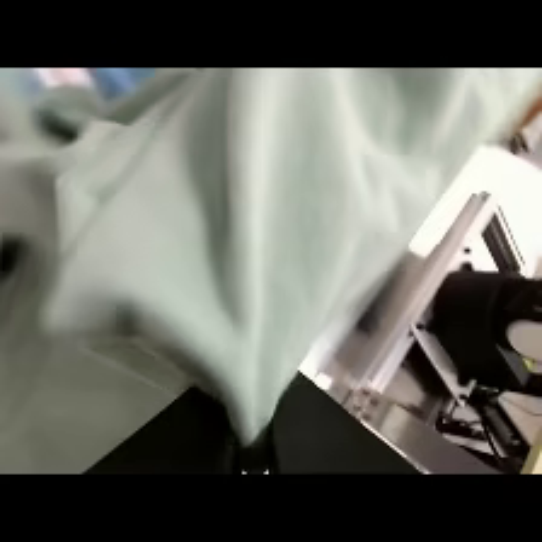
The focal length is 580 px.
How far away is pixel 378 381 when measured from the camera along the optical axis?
1.997 feet

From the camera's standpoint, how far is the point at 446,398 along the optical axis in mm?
694

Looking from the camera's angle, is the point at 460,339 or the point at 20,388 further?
the point at 460,339

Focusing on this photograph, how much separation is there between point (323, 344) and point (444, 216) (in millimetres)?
254

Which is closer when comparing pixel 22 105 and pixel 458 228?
pixel 22 105

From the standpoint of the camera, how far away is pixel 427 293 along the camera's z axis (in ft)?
2.165

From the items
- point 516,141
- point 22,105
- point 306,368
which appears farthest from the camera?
point 516,141

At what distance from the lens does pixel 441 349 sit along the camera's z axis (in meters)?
0.673

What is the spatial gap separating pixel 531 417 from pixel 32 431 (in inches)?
25.84

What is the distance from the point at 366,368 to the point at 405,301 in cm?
9.7

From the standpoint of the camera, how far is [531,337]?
1.867ft

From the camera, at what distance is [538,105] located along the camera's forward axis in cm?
74.3

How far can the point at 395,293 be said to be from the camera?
2.157ft

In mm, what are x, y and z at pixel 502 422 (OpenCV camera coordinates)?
(314, 179, 730)

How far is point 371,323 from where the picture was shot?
2.080ft

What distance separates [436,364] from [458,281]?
0.099m

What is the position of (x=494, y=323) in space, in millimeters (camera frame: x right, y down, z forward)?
(254, 45, 610)

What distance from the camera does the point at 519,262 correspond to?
2.579 ft

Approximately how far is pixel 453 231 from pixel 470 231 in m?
0.020

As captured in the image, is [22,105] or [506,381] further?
[506,381]

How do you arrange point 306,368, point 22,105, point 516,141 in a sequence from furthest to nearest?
point 516,141 > point 306,368 > point 22,105

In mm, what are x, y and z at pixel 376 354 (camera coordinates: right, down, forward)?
(134, 81, 631)
